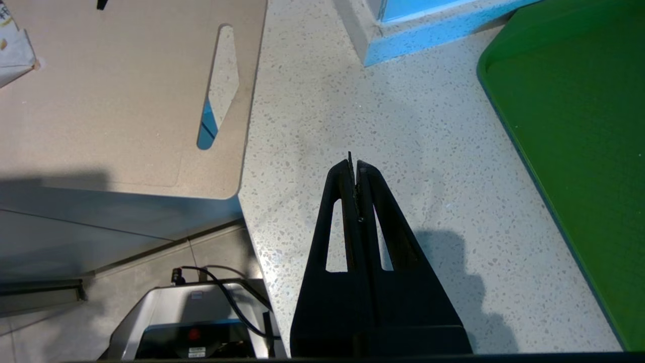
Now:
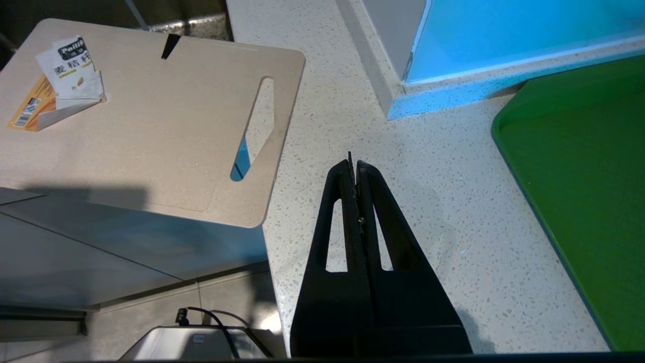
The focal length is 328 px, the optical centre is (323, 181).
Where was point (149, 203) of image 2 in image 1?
[112, 182]
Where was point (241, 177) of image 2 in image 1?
[208, 145]
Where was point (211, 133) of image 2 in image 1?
[169, 97]
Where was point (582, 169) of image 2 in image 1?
[571, 107]
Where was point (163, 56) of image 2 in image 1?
[99, 7]
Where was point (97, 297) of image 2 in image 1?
[89, 265]
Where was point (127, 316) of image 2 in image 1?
[124, 279]
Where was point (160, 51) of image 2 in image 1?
[95, 1]
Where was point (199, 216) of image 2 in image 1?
[168, 192]
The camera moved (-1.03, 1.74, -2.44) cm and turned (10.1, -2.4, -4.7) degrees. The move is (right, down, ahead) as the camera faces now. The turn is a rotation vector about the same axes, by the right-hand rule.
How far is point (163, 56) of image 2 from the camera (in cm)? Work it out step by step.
Match in image 1: (99, 7)
Lens distortion: small
With the camera's turn undone = (99, 7) rotated by (-10.1, 2.4, 4.7) degrees = (145, 64)
Shift in x = 145 − 163 = -18 px
Pixels from centre = 145 − 323 = -178 px
Depth = (focal length × move right − pixels from centre × move ahead) / shift = (328 × (-1.03) − (-178) × (-2.44)) / (-18) = (-337.84 − 434.32) / (-18) = -772.16 / (-18) = 42.9 cm
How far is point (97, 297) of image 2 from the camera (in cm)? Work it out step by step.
Match in image 1: (89, 265)
Lens distortion: small
With the camera's turn undone = (89, 265) rotated by (-10.1, 2.4, 4.7) degrees = (88, 306)
Shift in x = 88 − 97 = -9 px, too small to triangulate
Depth by eye ≈ 97.7 cm
